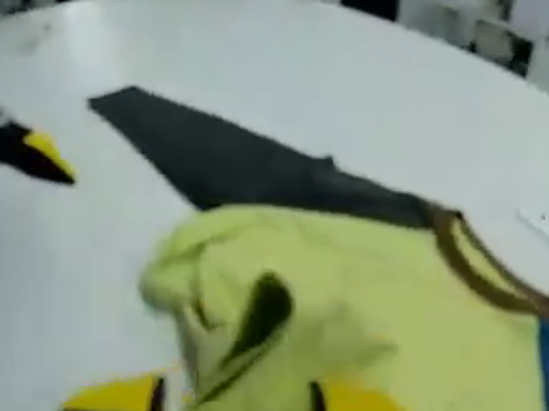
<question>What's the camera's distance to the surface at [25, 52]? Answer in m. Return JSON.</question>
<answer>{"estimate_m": 0.725}</answer>
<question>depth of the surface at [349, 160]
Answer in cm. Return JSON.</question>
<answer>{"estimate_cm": 42.5}</answer>
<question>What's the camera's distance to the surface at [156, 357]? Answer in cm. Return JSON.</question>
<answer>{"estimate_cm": 21.9}</answer>
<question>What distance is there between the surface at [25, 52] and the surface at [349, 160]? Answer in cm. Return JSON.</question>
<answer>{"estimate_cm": 76.8}</answer>
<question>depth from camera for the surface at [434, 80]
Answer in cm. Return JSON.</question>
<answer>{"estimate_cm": 70.8}</answer>
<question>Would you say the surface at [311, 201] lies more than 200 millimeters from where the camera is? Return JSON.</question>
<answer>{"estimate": true}</answer>
